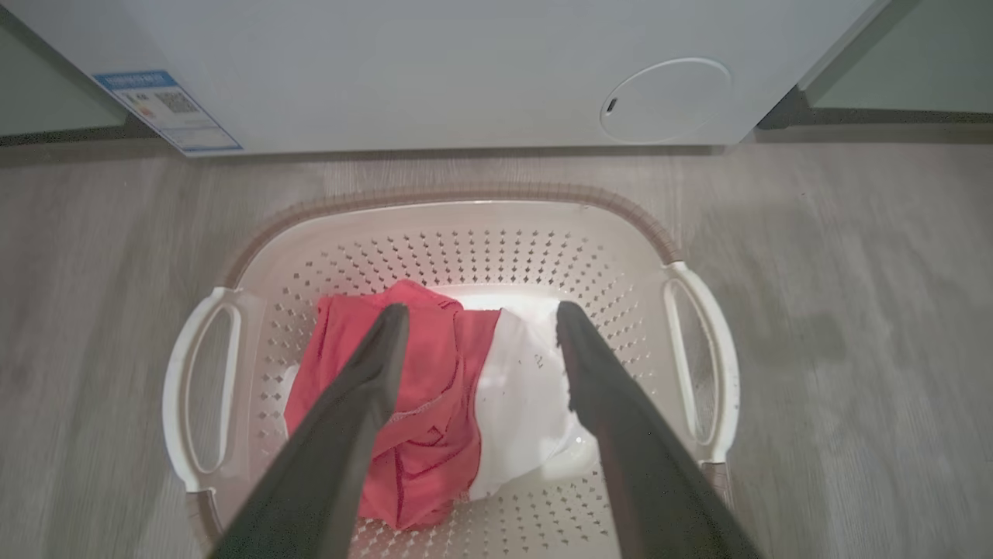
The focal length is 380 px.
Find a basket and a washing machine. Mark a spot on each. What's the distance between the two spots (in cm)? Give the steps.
Basket: pixel (466, 195), depth ≈ 27.1 cm
Washing machine: pixel (387, 62), depth ≈ 29.8 cm
Difference across the image ≈ 12.7 cm
Depth difference = 29.8 - 27.1 = 2.7 cm
Total distance = √(difference across the image² + depth difference²) = √(12.7² + 2.7²) = 13.0 cm
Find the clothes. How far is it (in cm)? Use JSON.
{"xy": [419, 389], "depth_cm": 28.0}
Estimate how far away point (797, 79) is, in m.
0.318
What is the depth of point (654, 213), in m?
0.439
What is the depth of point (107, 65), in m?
0.287
